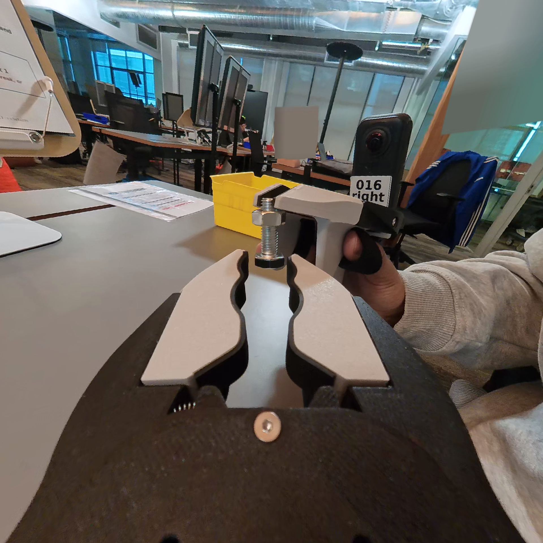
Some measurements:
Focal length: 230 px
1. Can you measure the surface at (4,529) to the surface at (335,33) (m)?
5.938m
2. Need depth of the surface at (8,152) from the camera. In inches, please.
10.4in
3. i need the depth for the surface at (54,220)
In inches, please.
15.8in
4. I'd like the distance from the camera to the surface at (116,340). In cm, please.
21.5cm
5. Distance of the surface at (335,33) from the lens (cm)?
400.5cm
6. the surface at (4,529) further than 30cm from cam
nope
